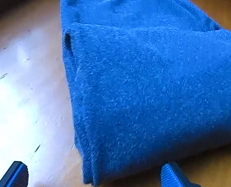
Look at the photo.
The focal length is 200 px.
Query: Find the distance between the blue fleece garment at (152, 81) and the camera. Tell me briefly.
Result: Roughly 12.4cm from the viewpoint.
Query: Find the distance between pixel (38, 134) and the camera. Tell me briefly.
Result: Roughly 14.8cm from the viewpoint.
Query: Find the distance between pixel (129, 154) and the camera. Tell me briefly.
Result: Roughly 11.0cm from the viewpoint.
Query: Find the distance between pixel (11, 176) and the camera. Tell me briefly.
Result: Roughly 8.4cm from the viewpoint.
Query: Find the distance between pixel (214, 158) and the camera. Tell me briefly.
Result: Roughly 15.6cm from the viewpoint.
